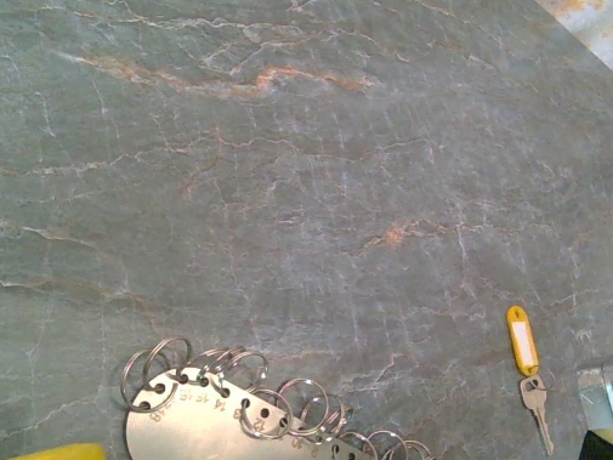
If the image were displayed upside down on a monitor, which of the small key @ (538, 414) or the yellow tag @ (522, 339) would a viewer see further down the screen?
a. the small key
b. the yellow tag
Answer: b
If you covered the right half of this photo with your hand, would most of the small key @ (538, 414) still be visible?
a. yes
b. no
Answer: b
The small key @ (538, 414) lands on which side, right or left, if the image is flipped side-to-side?
a. left
b. right
Answer: a
